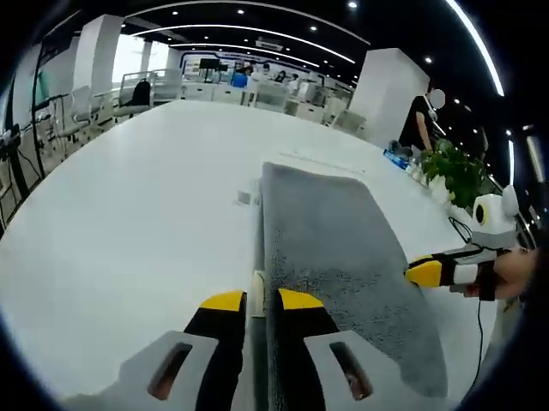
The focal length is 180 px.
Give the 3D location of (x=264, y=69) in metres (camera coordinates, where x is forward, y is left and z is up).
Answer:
(4.448, 0.110, 4.333)

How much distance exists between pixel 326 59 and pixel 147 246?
6639 mm

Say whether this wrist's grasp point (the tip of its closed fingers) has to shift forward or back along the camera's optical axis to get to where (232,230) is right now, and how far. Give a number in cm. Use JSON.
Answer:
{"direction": "forward", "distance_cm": 4.9}

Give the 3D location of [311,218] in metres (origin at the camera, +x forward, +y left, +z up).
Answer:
(0.181, -0.044, -0.010)

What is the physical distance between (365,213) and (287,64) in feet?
21.233

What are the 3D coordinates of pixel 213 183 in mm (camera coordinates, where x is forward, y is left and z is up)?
(225, 71, 32)

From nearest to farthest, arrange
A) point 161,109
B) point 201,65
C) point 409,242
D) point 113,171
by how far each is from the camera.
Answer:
point 113,171 < point 409,242 < point 161,109 < point 201,65

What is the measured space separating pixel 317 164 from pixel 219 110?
46.8cm

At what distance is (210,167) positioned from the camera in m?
0.256

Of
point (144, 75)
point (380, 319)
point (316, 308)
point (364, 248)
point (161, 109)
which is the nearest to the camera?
point (316, 308)

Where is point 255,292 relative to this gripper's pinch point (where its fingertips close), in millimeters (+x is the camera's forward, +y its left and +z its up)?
(2, 7, -12)

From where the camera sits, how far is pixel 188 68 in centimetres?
443.8

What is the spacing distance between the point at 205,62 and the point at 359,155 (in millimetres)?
5648

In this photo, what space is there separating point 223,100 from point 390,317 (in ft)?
8.687

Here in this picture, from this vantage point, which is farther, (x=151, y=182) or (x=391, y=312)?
(x=151, y=182)

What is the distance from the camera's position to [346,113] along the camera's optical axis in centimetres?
222.0

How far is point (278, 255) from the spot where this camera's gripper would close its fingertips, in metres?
0.025

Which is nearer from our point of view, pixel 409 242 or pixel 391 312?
pixel 391 312

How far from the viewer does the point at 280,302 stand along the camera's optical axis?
92mm

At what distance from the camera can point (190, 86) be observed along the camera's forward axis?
192.9cm

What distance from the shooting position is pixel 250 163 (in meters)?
0.293

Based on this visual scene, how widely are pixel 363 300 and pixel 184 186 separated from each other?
225mm

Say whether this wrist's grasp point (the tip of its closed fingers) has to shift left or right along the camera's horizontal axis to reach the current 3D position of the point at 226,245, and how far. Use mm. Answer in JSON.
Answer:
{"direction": "left", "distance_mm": 34}

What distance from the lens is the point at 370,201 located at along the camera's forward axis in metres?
0.247

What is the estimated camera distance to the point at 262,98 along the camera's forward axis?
2.197 m

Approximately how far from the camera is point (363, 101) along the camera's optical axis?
2.704 meters

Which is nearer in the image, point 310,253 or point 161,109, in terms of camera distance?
point 310,253
